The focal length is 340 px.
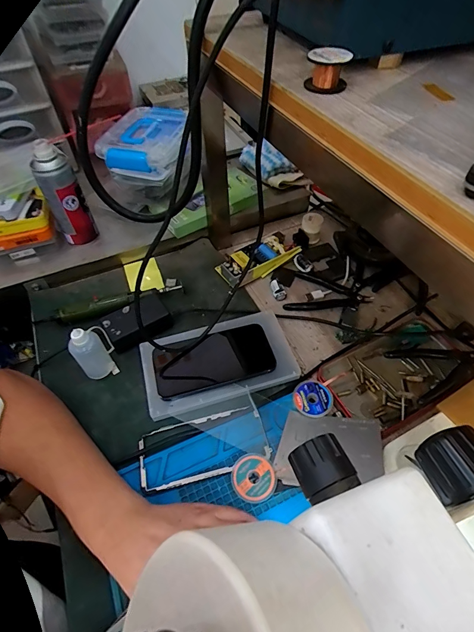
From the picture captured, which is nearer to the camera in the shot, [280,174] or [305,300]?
[305,300]

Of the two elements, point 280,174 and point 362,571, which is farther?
point 280,174

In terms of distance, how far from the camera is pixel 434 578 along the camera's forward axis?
122 millimetres

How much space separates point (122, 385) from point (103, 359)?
1.65 inches

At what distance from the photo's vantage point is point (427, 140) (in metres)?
0.194

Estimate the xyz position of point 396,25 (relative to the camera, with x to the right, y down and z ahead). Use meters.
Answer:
(0.113, -0.206, 0.241)

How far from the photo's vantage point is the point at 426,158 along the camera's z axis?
0.182 meters

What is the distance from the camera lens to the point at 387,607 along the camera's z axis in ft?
0.359

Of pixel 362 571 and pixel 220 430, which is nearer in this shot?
pixel 362 571

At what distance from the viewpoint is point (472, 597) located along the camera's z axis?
4.84 inches

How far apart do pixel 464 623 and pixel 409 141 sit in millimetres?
219

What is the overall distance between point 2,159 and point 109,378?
0.387 meters

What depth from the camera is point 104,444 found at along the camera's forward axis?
388 mm

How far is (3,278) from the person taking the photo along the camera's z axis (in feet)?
1.691

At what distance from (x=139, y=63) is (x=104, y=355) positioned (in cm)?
56.3

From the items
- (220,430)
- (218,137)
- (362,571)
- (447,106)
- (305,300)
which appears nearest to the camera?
(362,571)

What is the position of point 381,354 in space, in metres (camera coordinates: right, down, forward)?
(0.192, 0.051, 0.453)

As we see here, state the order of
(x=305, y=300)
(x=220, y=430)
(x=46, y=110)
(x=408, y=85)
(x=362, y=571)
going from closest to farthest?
(x=362, y=571) → (x=408, y=85) → (x=220, y=430) → (x=305, y=300) → (x=46, y=110)

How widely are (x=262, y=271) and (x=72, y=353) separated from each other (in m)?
0.296

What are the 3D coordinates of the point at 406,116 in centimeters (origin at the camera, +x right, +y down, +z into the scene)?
(10.6, -12.6, 21.4)

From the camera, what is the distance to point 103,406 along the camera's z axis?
412 mm

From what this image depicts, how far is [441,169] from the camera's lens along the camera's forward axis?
0.173 meters

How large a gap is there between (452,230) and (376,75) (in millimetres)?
171
